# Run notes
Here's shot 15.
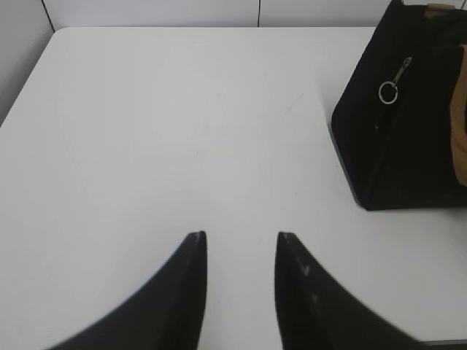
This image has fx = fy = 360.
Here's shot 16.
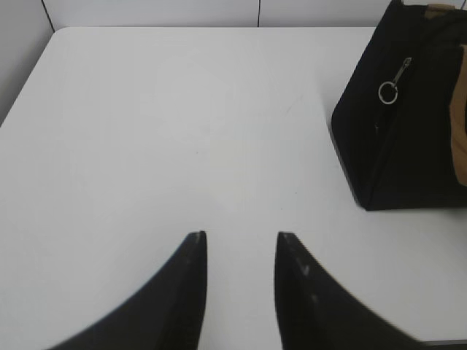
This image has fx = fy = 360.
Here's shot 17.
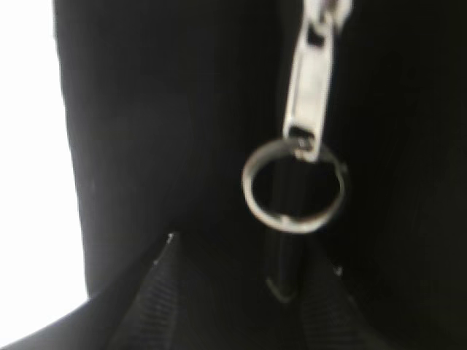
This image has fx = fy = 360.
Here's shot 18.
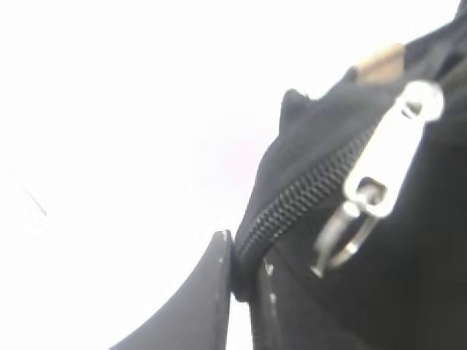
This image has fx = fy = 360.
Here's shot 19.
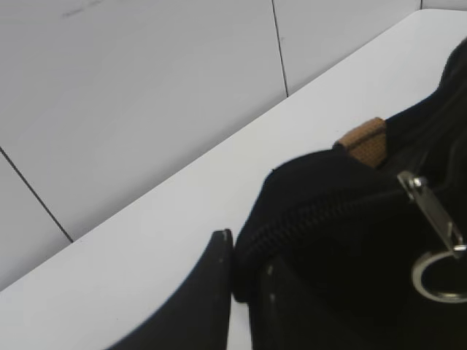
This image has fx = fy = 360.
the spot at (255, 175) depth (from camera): 38.2 cm.
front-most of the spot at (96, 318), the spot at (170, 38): The spot at (96, 318).
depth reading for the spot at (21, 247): 35.3 cm.
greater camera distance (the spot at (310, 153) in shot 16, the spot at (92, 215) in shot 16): The spot at (310, 153) in shot 16.
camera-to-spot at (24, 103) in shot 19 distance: 32.4 cm.
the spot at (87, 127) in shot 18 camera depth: 35.6 cm.
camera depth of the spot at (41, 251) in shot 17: 14.2 cm.
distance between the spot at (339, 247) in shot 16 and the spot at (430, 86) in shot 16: 16.1 cm.
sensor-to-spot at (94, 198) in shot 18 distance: 27.7 cm.
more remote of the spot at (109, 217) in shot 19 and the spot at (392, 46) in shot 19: The spot at (392, 46) in shot 19.
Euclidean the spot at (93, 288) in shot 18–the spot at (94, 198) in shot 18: 8.0 cm.
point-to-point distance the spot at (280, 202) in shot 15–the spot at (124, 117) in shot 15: 22.9 cm.
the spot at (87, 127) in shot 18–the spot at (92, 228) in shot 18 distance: 13.7 cm.
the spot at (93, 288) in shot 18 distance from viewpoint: 21.8 cm.
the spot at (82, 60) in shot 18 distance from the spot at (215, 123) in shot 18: 14.3 cm.
